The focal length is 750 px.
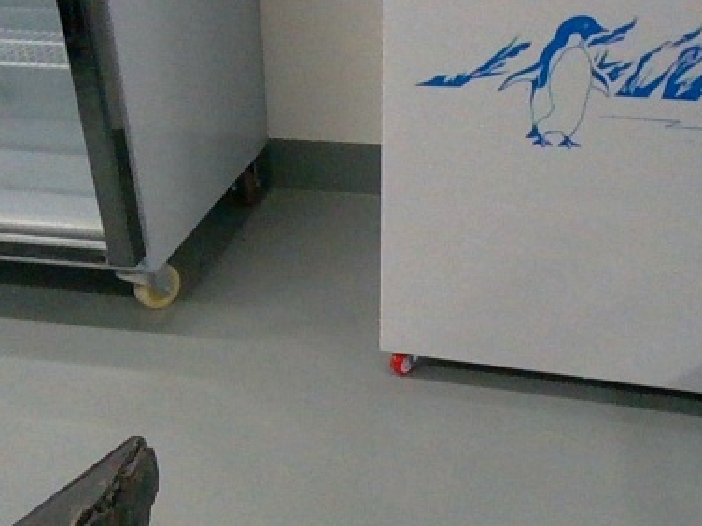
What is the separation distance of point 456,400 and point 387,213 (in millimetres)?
297

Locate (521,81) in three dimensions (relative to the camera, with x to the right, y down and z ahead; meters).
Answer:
(0.160, -0.169, 0.701)

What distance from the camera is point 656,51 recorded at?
66.2 centimetres

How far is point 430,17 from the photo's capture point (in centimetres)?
69.4

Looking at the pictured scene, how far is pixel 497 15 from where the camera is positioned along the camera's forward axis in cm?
68.1

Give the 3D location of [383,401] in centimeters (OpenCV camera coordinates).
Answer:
(4.4, 18.5, 98.3)

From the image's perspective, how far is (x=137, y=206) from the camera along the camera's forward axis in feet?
3.17

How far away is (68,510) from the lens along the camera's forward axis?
8.1cm

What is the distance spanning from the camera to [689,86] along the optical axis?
2.190 ft

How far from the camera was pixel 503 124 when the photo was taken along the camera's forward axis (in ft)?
2.36

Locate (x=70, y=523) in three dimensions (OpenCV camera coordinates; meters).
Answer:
(-0.030, 0.028, 0.079)

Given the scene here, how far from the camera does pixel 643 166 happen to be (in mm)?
704

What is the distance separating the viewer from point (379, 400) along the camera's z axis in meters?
0.99

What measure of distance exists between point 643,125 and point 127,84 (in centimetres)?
58.2

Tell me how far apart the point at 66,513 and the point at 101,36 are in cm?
86.4
